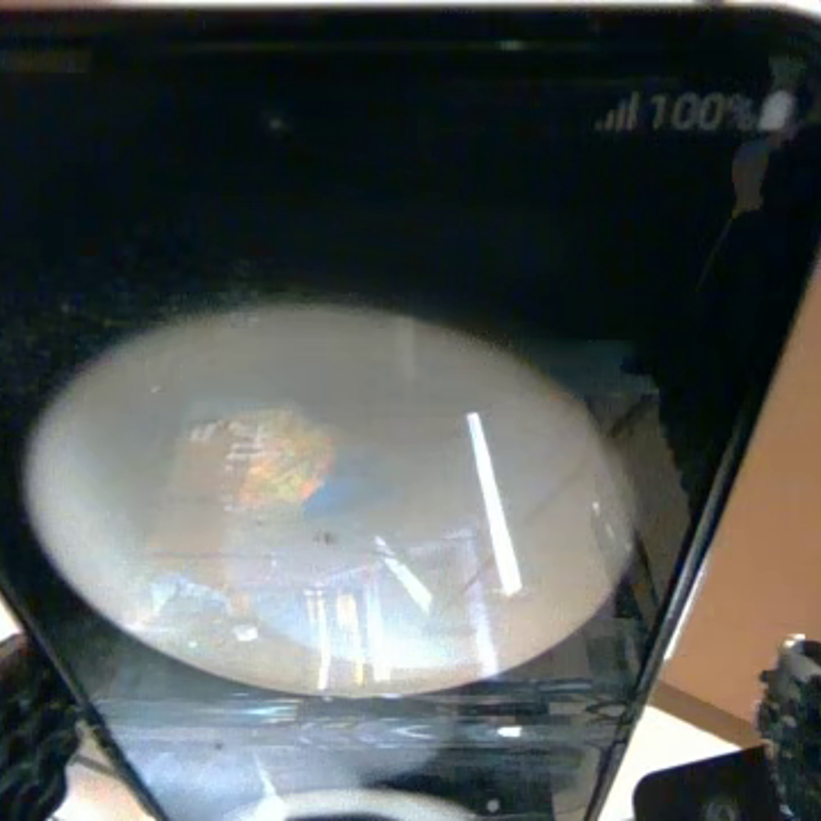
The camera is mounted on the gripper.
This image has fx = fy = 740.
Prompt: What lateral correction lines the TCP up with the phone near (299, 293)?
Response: 0.010 meters left

